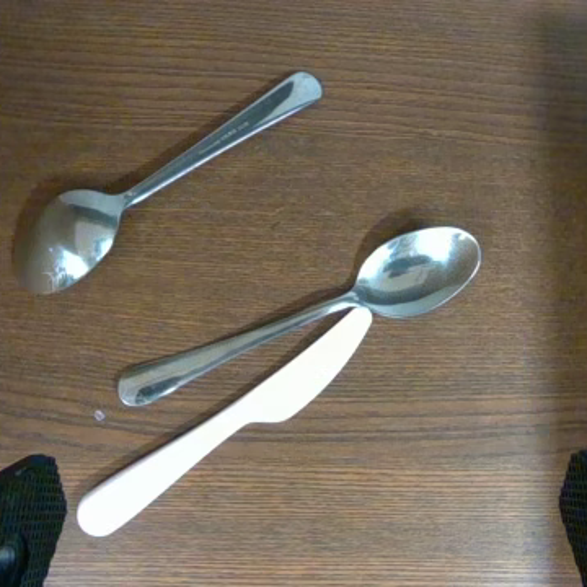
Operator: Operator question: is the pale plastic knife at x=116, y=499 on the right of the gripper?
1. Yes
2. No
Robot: 2
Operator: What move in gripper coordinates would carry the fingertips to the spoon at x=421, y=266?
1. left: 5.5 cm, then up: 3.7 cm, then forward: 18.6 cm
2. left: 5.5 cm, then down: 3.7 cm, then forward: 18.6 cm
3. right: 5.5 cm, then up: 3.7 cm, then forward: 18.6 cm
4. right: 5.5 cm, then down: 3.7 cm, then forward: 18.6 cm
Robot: 4
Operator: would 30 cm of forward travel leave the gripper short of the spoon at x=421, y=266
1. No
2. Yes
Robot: 1
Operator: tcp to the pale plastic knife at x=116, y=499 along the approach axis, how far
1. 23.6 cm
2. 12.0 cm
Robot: 2
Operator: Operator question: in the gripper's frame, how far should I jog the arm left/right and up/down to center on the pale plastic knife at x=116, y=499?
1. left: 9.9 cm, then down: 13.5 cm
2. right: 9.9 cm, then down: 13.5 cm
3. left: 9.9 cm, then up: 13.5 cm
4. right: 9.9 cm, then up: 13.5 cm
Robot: 1
